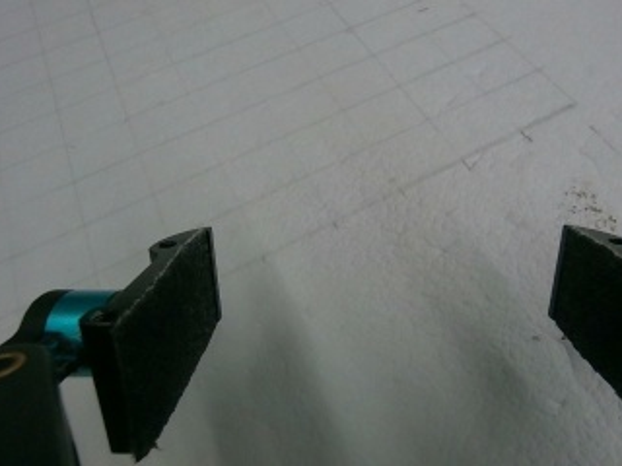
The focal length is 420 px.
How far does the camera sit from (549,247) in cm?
11.7

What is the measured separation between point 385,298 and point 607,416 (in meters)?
0.06

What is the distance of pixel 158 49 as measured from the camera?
18.2 cm

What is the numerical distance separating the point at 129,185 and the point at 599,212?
0.15 m

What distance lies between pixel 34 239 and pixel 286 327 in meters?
0.09

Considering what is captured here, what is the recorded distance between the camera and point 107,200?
146mm

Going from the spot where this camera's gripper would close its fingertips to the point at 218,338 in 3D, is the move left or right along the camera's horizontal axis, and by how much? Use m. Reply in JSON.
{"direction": "left", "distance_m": 0.042}

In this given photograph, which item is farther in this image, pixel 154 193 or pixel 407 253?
pixel 154 193

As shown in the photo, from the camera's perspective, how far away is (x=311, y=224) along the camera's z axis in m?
0.13

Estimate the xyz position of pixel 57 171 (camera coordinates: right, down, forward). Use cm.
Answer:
(-9.0, -2.2, 15.6)

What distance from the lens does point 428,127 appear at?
0.14m

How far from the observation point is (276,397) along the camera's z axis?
10.8 cm

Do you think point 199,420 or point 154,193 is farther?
point 154,193

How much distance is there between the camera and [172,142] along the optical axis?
6.11 inches

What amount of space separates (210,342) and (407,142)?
0.291ft

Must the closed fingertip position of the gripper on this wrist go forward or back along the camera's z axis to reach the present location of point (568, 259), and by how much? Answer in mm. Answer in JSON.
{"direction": "back", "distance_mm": 26}

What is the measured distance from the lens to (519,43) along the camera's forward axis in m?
0.16

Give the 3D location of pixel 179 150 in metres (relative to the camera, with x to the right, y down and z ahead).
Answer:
(-0.046, -0.029, 0.153)

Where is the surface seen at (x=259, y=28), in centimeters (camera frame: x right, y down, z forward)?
(-2.2, -8.7, 18.0)

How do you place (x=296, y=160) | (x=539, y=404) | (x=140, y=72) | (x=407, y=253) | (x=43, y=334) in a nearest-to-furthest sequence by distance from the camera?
(x=43, y=334)
(x=539, y=404)
(x=407, y=253)
(x=296, y=160)
(x=140, y=72)

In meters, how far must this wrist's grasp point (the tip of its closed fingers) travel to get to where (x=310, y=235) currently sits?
0.03

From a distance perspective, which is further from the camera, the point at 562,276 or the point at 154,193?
the point at 154,193

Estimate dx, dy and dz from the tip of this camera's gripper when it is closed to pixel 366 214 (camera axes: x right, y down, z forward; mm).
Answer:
(1, -12, 19)

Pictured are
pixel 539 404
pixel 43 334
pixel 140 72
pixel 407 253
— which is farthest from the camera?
pixel 140 72

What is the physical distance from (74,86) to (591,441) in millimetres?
211

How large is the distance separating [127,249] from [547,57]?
16.3cm

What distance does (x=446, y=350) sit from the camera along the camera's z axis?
0.354ft
